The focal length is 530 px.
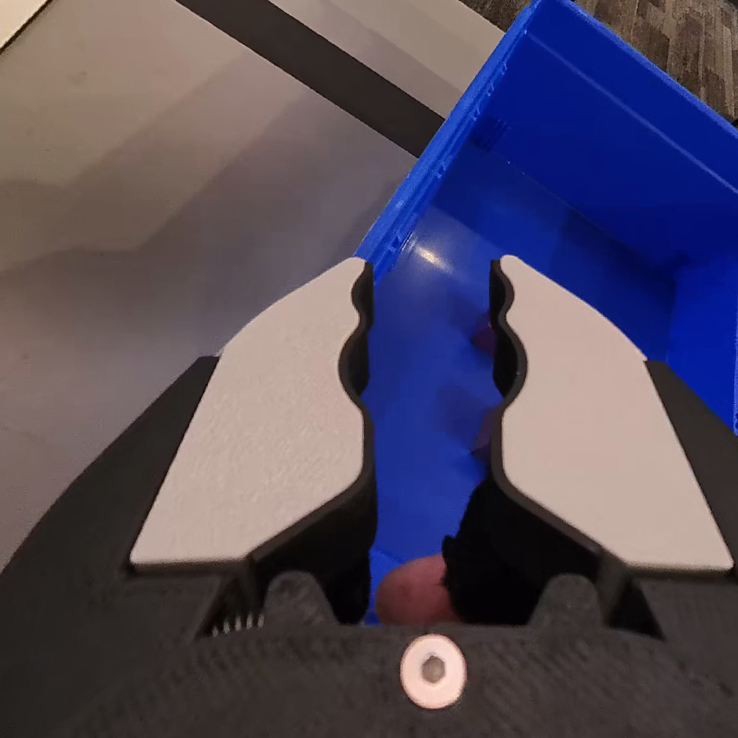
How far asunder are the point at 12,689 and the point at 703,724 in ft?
0.210

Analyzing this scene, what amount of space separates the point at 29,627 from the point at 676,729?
2.52 inches

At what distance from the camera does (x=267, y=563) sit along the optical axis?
69 mm

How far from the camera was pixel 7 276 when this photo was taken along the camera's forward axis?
22.2 cm

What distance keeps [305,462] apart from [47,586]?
0.031m

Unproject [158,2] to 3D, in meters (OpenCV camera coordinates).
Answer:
(-0.117, -0.209, 0.293)

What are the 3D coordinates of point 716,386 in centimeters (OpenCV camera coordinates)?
(19.5, 0.9, 27.8)

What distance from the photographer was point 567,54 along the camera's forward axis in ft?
0.883

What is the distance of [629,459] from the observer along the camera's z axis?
74mm

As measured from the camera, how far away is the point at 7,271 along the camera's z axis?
223 mm

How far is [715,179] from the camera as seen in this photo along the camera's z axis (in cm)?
28.9

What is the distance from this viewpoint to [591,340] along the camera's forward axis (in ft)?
0.311

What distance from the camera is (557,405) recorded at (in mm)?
83

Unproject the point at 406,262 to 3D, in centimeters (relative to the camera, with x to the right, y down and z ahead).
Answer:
(2.3, -6.0, 28.5)

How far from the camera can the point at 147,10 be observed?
28.8cm

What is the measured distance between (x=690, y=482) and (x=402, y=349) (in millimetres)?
200
